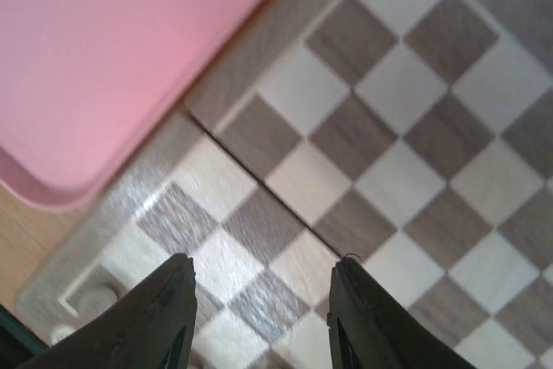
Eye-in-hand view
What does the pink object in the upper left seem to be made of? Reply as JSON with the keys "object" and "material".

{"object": "pink tray or container", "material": "plastic"}

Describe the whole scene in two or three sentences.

A checkered game board with brown and off-white squares lies at an angle across most of the view, with a dark seam running across it. A pink tray or shallow container sits in the upper left, and a couple of small pale round pieces are near the lower left edge of the board. Two black gripper fingers reach in from the bottom.

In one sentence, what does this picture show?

It shows a robot gripper's black fingers above a brown and off-white checkered board, with a pink container beside it.

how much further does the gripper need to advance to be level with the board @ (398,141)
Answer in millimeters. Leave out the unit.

77

